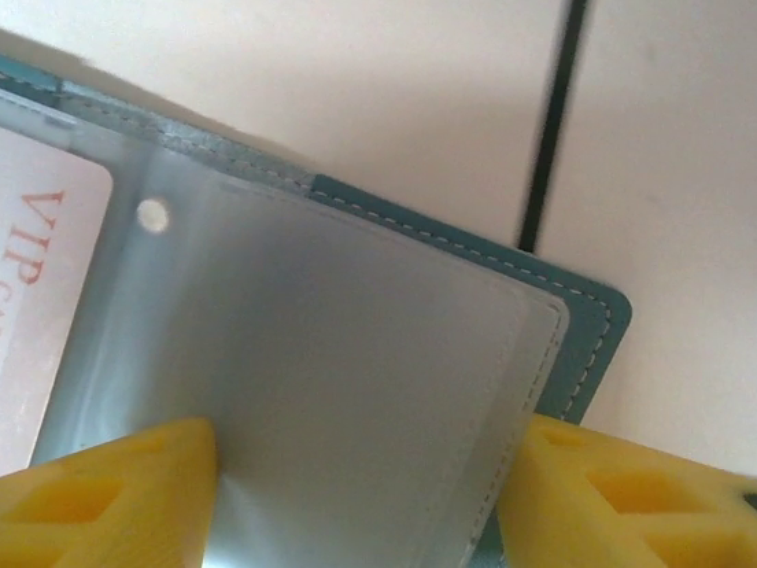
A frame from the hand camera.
How should I move — left/right, up/down — so the gripper aims at the wallet, in centimeters?
0.3 centimeters to the right, 1.8 centimeters up
Tell me the along-axis distance from the gripper's tips to the white vip card. Give it in centimeters.
approximately 1.1 centimeters
is the white vip card more right than the gripper fingers
no
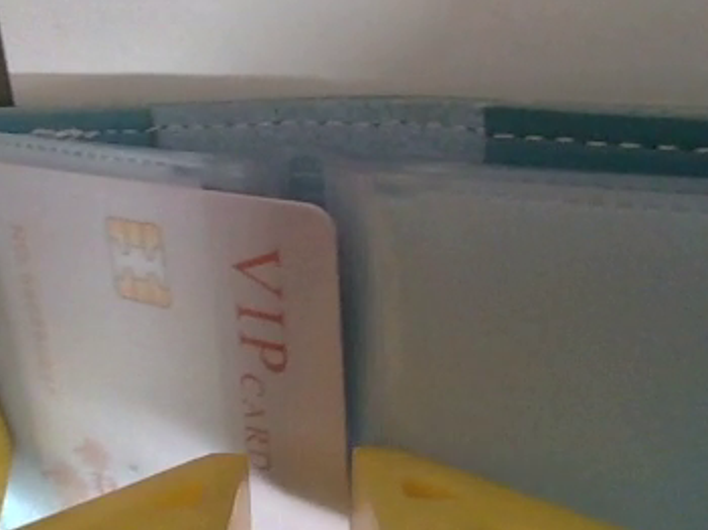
How should I move — left/right, up/down — so the gripper aims at the white card located at [172, 310], in centimeters?
1.6 centimeters to the left, 1.6 centimeters up
Tell me the along-axis distance from the gripper's tips to the white card located at [172, 310]. Give it in centimeters.
approximately 1.5 centimeters
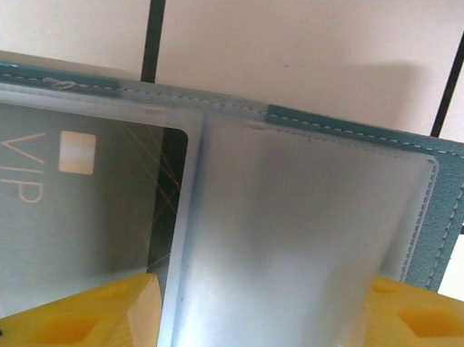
How should I move — left/right, up/down — so the gripper aims at the dark VIP credit card, in centimeters?
4.6 centimeters to the left, 2.2 centimeters up
Tell me the along-axis distance from the gripper's tips to the dark VIP credit card. Give it in centimeters.
approximately 1.2 centimeters
